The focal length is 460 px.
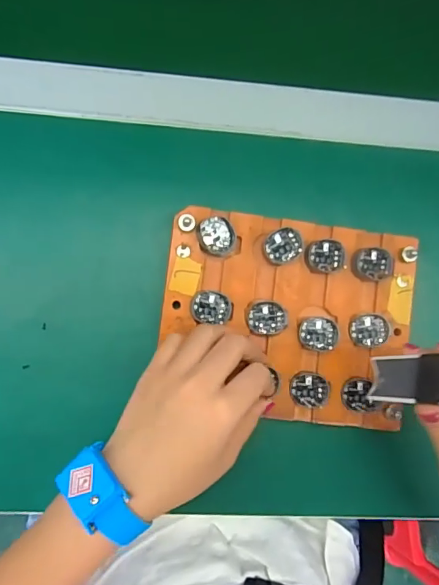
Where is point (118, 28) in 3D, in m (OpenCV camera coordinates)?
(-0.176, -0.457, 0.791)

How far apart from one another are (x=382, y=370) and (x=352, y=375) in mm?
56

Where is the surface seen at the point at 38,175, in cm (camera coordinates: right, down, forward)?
(-13.8, -9.0, 35.1)

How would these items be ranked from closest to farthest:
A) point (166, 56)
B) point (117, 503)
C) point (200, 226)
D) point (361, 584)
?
point (117, 503), point (200, 226), point (361, 584), point (166, 56)

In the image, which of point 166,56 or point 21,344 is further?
point 166,56

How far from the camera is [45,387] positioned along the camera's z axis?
13.38 inches

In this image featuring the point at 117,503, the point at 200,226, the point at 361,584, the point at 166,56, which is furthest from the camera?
the point at 166,56

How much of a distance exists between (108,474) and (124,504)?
1.9cm

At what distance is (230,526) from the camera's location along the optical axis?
0.362 metres

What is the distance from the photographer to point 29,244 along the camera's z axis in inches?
13.60

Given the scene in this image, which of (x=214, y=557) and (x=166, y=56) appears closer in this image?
(x=214, y=557)

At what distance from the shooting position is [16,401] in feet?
1.109

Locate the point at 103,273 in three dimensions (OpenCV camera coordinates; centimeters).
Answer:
(-8.9, -1.5, 35.1)

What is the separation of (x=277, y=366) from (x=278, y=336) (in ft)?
0.072

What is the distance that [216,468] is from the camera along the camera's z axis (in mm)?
280

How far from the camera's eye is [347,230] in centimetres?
35.2

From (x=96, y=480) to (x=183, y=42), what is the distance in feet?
2.705

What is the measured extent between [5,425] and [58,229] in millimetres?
151

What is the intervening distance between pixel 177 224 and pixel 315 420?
0.586 ft

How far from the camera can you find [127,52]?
818 millimetres

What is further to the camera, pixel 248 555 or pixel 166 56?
pixel 166 56

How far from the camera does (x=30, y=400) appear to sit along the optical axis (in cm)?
33.8

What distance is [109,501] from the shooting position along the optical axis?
0.814 ft
